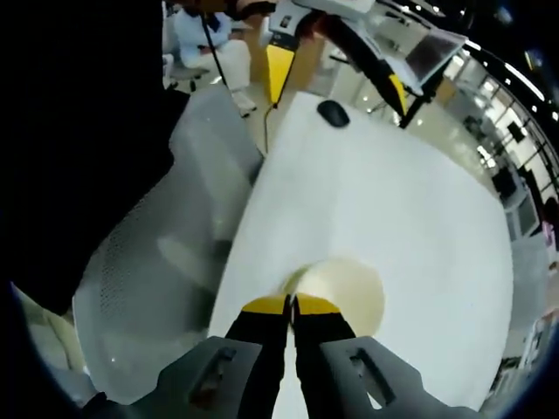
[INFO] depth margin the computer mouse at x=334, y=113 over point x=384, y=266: 115 mm
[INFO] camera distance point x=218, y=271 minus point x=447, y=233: -69 mm
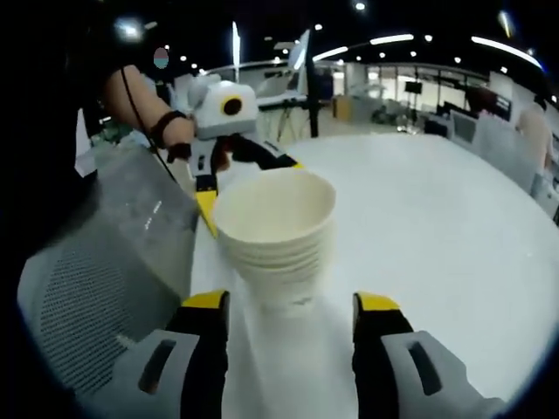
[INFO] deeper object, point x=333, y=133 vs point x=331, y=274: Point x=333, y=133
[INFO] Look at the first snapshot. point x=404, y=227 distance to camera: 310 mm
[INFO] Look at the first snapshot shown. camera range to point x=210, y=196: 238 mm
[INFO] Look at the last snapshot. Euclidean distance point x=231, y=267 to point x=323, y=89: 5726 mm
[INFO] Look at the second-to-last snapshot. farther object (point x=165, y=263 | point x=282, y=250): Point x=282, y=250
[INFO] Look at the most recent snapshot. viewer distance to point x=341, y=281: 175 mm
